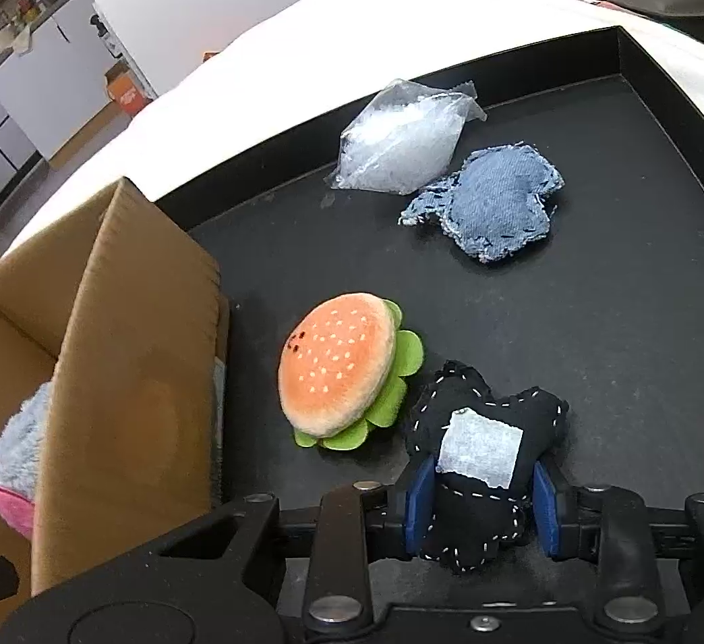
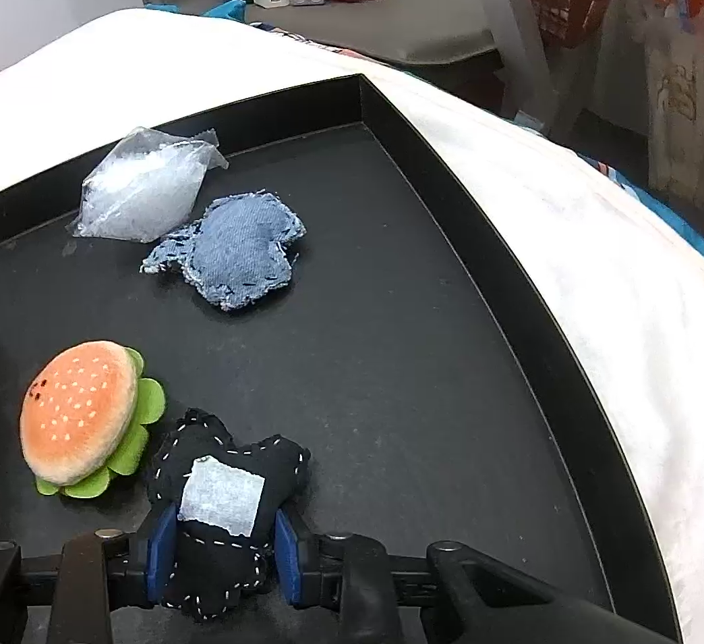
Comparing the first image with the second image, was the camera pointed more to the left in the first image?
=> yes
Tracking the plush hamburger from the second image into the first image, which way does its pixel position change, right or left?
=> right
